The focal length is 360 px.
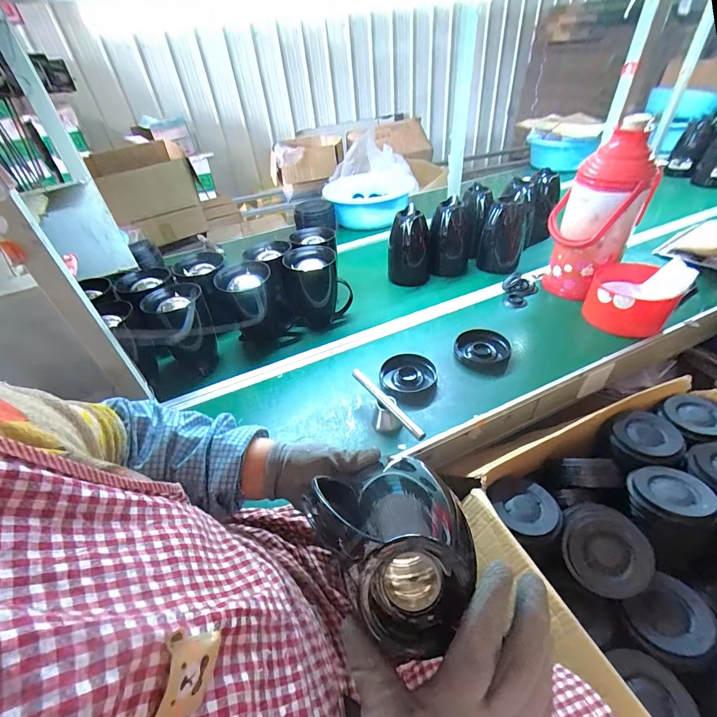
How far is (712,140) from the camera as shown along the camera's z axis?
1553mm

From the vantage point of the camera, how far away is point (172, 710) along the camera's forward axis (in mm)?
170

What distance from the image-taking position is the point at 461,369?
2.693 ft

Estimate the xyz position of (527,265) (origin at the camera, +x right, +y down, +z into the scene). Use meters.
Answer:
(0.533, -0.292, 1.150)

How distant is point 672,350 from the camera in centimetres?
102.9

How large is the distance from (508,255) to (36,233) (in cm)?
113.4

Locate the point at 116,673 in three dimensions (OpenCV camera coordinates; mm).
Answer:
(-107, 139, 152)

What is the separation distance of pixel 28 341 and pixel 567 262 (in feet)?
3.90

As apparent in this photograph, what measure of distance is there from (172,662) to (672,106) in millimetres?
2658

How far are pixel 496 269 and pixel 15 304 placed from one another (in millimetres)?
1178

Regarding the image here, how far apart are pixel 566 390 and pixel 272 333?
0.74 metres

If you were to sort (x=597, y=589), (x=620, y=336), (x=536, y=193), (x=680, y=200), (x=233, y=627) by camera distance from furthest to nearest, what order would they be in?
1. (x=680, y=200)
2. (x=536, y=193)
3. (x=620, y=336)
4. (x=597, y=589)
5. (x=233, y=627)

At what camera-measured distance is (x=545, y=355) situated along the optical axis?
2.747ft

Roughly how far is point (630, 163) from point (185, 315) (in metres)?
0.99

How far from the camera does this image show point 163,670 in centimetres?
17.1

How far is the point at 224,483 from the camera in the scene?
0.37 metres

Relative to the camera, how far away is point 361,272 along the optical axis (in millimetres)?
1296

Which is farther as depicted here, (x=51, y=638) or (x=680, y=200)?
(x=680, y=200)

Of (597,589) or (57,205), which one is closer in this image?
(597,589)

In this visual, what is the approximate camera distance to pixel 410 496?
347mm

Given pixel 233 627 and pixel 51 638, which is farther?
pixel 233 627

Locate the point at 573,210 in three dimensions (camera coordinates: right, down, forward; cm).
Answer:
(52.5, -36.1, 89.8)

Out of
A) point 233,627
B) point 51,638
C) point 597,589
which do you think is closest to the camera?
point 51,638
